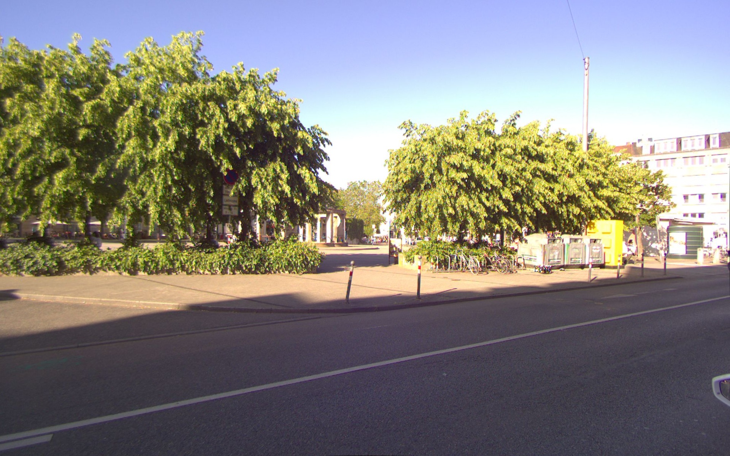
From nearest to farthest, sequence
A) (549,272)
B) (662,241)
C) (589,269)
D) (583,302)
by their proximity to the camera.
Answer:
(583,302), (549,272), (589,269), (662,241)

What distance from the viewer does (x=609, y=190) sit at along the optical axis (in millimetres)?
19802

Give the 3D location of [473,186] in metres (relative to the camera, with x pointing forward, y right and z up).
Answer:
(16.46, 4.65, 1.89)

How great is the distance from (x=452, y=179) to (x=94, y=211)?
44.2 ft

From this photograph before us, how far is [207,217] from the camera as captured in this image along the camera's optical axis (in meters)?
14.2

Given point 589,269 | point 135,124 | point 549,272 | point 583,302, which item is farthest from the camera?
point 589,269

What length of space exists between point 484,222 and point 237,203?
10.5 metres

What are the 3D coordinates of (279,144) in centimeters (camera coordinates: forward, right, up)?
(1361, -321, 301)

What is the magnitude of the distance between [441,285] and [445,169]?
20.2 feet

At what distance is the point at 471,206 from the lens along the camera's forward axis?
49.8 feet

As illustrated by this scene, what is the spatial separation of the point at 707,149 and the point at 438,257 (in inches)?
2914

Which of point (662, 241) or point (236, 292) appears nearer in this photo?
point (236, 292)

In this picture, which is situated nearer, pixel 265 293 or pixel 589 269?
pixel 265 293

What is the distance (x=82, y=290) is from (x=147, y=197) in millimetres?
3688

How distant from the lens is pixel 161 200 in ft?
40.9

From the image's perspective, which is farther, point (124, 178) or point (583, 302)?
point (124, 178)

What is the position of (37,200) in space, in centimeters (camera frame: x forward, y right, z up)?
(1177, -1039, 93)

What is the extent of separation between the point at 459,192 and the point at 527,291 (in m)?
5.39

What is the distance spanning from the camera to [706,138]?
64.6 m

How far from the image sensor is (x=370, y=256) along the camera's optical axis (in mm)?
22075

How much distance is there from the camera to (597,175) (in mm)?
19532

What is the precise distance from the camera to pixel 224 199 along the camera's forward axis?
526 inches

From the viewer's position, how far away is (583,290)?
11.3 metres
